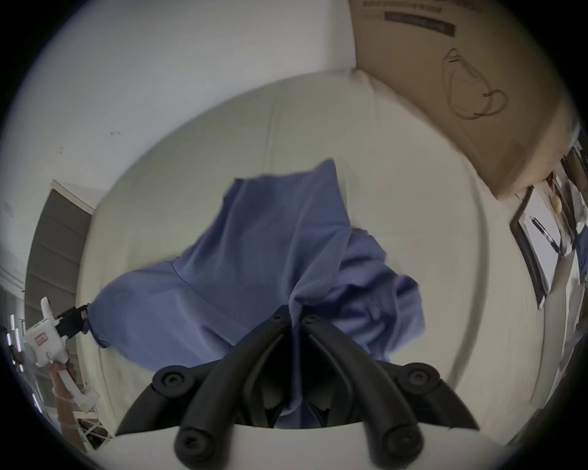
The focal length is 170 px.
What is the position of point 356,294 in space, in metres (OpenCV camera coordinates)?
(0.058, 0.055, 0.151)

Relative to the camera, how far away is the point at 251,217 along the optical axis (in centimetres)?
20.9

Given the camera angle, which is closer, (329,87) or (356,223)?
(356,223)

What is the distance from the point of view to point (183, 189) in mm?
274

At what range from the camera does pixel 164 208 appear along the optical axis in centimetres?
27.0

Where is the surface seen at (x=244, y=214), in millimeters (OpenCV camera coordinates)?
(-61, -25, 211)

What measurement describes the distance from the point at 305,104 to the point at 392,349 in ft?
1.41

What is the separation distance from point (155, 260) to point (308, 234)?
0.820 feet

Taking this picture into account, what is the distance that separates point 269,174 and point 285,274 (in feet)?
0.46

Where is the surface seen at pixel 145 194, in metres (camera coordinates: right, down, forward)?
(-0.363, -0.100, 0.320)

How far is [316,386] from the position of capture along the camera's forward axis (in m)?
0.07

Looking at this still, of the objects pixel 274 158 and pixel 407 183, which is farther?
pixel 274 158

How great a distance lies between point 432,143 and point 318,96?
26.0 centimetres

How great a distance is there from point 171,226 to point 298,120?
289 mm

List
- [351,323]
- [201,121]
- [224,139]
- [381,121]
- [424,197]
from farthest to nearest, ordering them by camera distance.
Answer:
[201,121] > [224,139] > [381,121] > [424,197] > [351,323]

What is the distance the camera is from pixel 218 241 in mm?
205

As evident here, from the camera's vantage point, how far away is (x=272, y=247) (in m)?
0.19

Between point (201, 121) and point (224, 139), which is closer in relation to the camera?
point (224, 139)

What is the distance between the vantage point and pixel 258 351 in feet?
0.21

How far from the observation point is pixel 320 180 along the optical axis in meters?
0.21

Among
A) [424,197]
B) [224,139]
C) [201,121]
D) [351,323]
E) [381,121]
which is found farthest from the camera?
[201,121]

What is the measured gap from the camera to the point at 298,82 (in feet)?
1.22

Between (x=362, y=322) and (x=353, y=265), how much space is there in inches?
2.16
